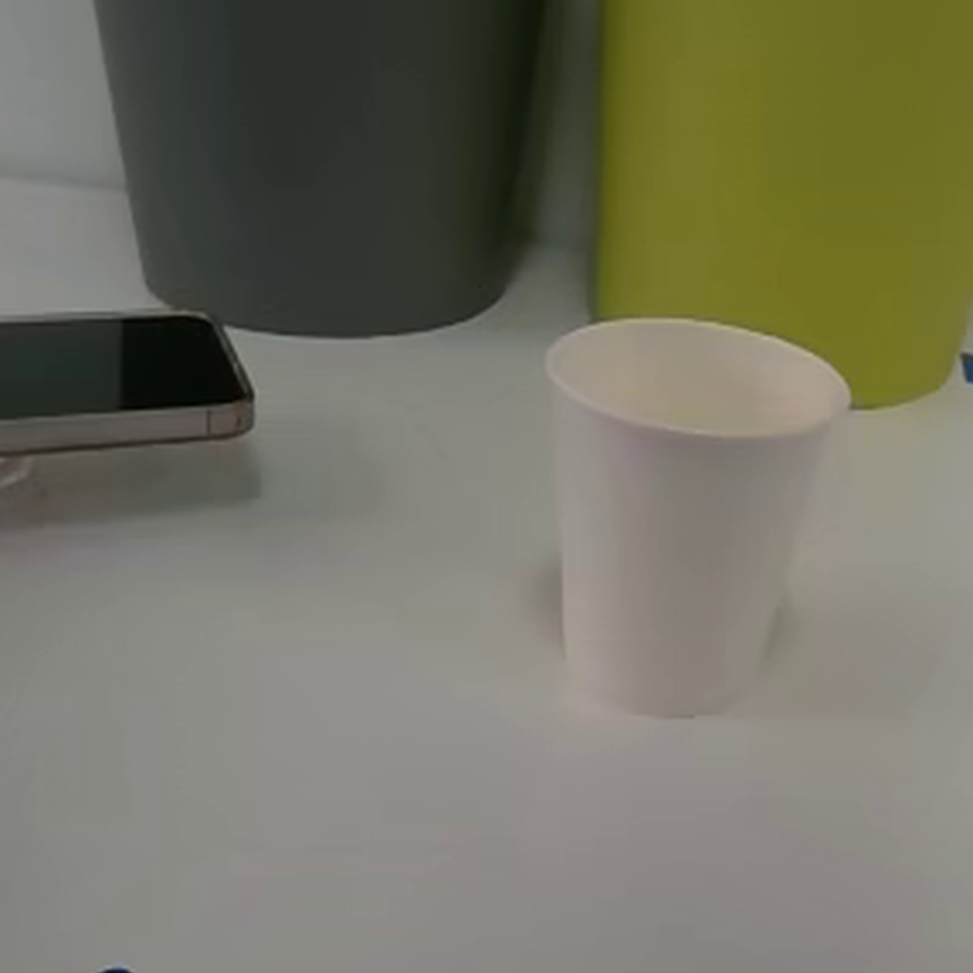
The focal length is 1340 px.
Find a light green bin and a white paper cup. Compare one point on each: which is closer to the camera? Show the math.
Light green bin: at (835, 15), depth ≈ 43.7 cm
White paper cup: at (683, 489), depth ≈ 29.1 cm
Compare the depths: 29.1 < 43.7
Closer: white paper cup
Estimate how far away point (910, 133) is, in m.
0.46
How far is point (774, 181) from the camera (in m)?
0.47
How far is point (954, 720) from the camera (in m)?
0.35
